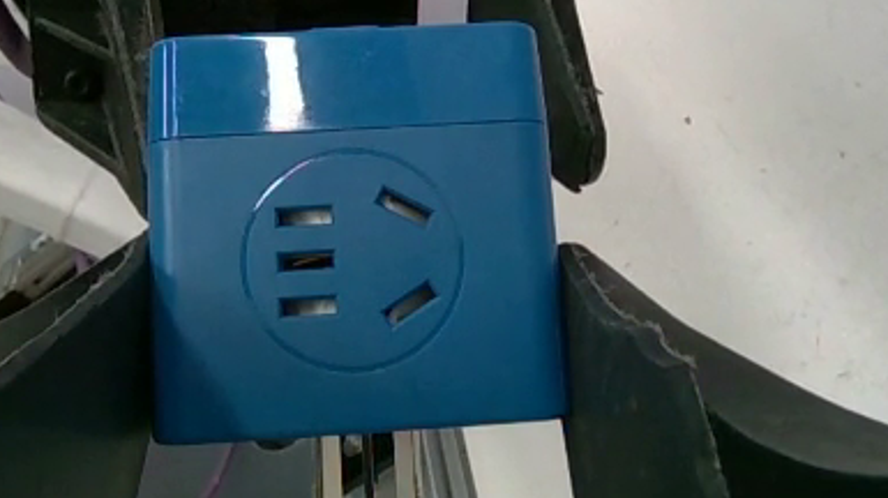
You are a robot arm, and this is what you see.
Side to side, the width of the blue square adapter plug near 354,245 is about 57 mm.
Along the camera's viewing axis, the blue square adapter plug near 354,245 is 126 mm out.
